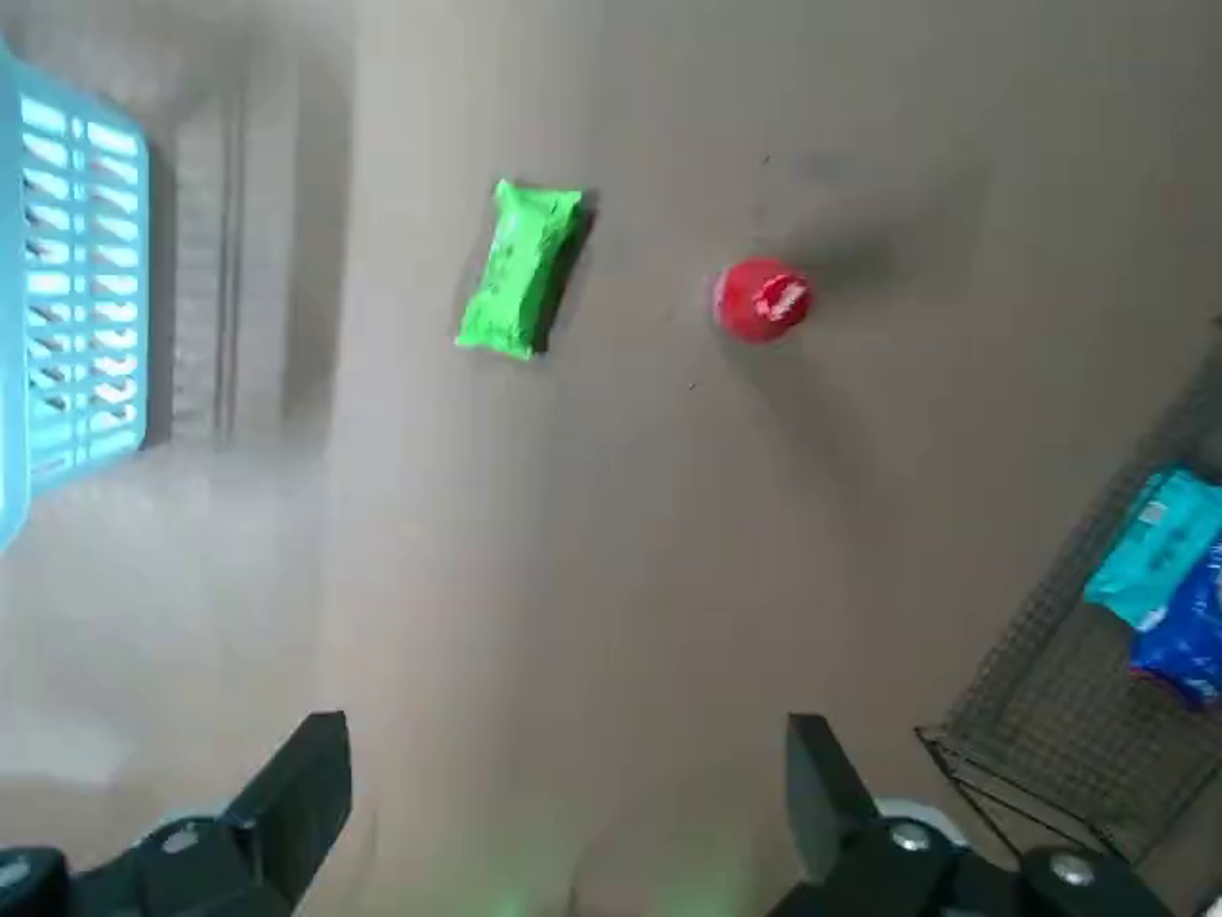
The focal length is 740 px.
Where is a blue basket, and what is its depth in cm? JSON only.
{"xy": [73, 201], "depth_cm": 45.5}
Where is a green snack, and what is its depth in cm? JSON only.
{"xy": [537, 218], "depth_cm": 51.1}
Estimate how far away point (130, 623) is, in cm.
61.9
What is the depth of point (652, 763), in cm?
63.4
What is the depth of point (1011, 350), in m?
0.555
